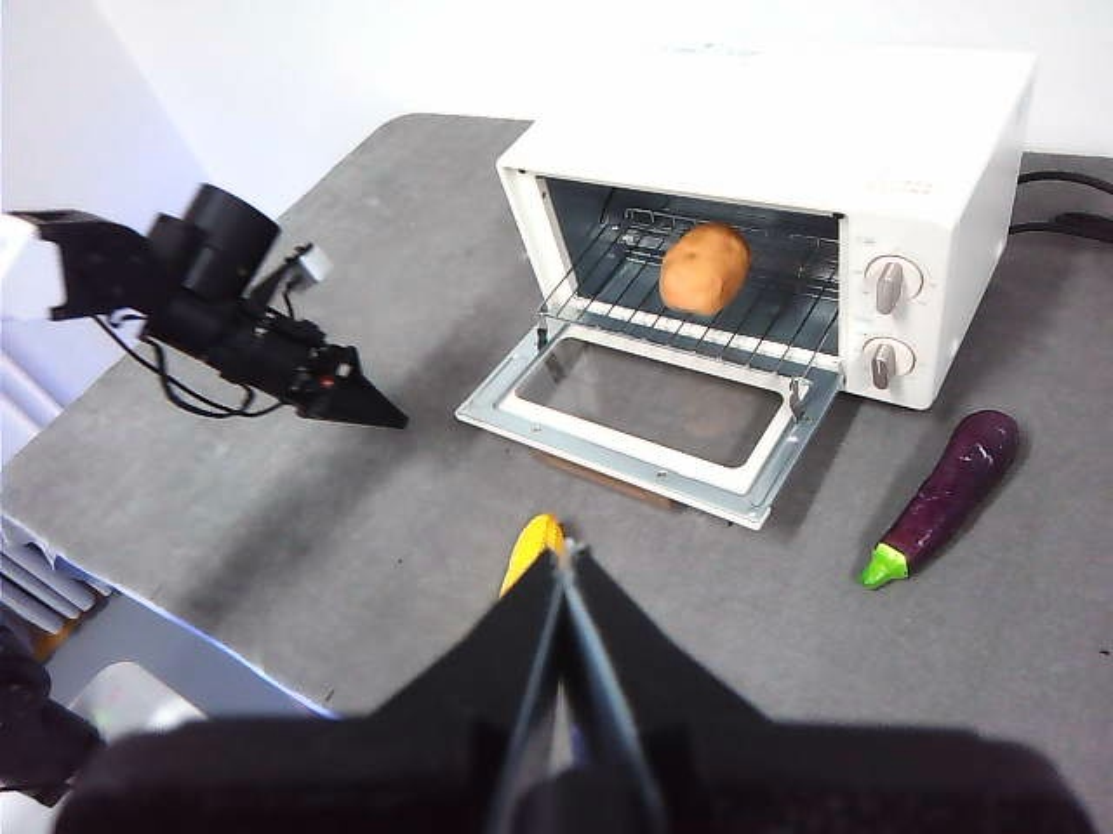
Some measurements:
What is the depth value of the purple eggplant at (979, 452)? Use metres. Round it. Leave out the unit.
0.55
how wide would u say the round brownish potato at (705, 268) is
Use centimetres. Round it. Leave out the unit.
7
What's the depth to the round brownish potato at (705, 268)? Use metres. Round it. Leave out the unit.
0.61
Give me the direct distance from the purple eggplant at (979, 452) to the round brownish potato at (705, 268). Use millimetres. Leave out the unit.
237
